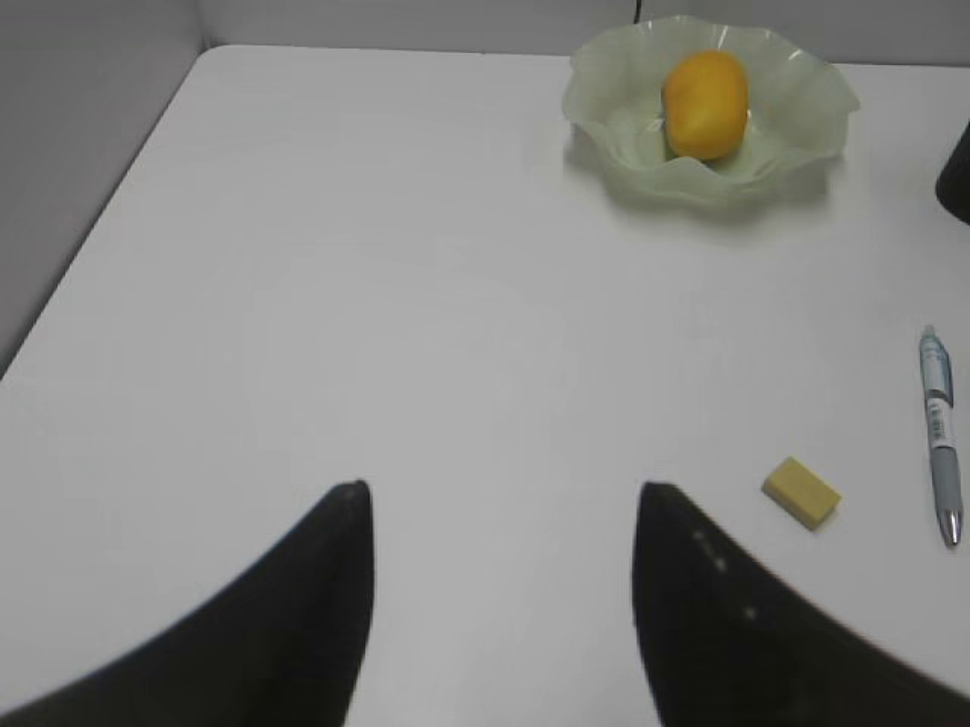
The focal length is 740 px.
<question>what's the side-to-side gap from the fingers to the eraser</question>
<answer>15 cm right</answer>
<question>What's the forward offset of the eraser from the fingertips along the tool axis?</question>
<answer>23 cm</answer>
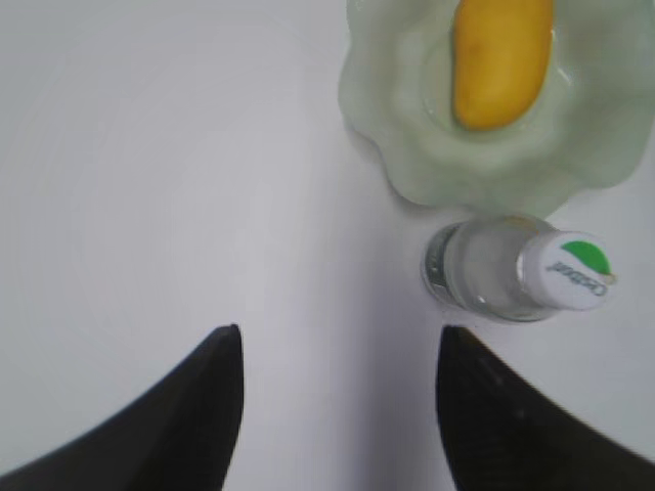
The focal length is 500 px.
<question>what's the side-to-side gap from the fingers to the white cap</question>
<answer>9 cm right</answer>
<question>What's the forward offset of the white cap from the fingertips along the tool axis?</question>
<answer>8 cm</answer>
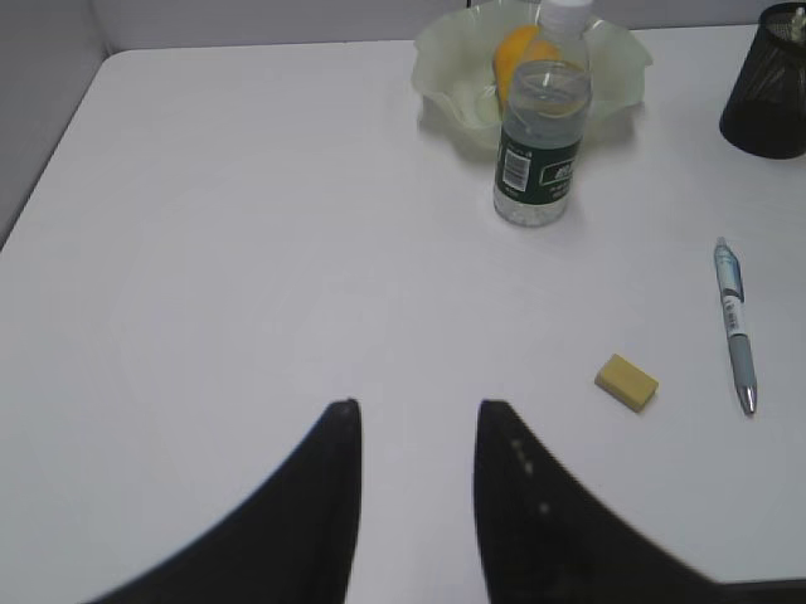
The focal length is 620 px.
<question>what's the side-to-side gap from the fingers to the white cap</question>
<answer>10 cm right</answer>
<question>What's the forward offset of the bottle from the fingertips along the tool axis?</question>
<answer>33 cm</answer>
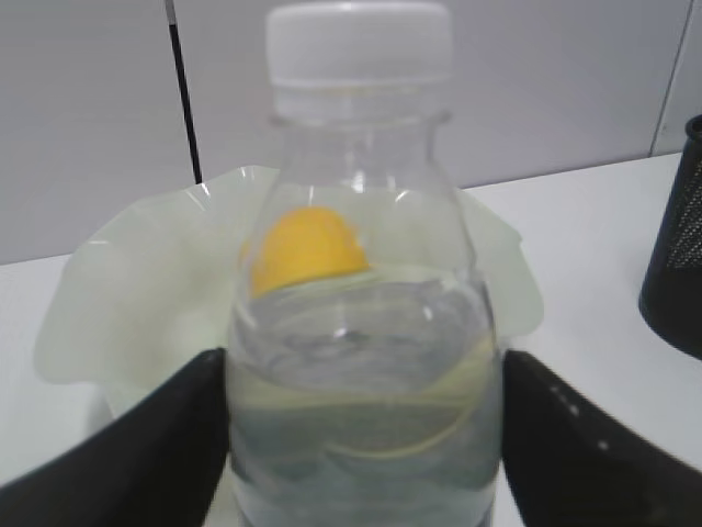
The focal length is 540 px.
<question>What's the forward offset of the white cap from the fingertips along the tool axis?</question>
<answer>26 cm</answer>
